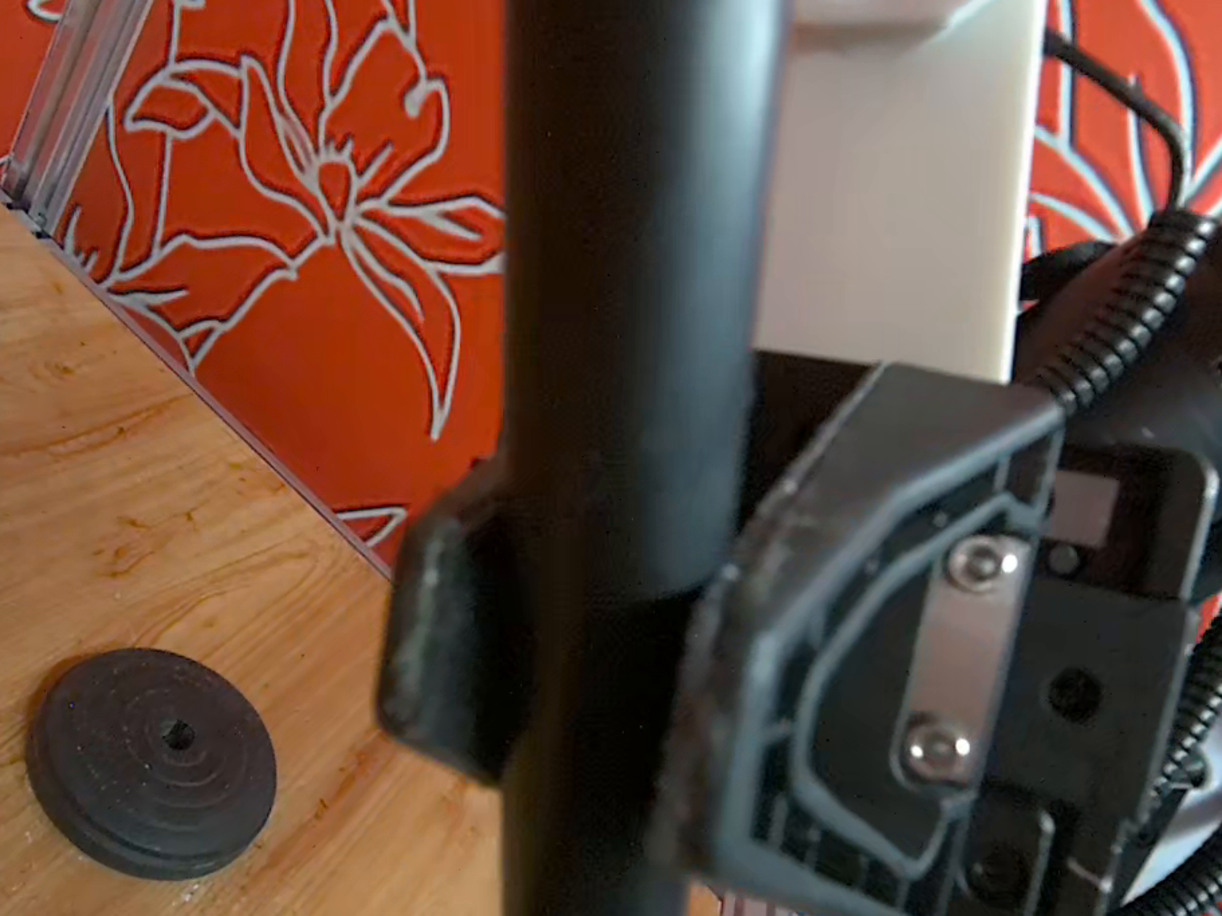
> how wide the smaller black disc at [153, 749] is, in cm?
Probably around 11 cm.
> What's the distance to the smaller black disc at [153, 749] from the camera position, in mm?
Roughly 403 mm.
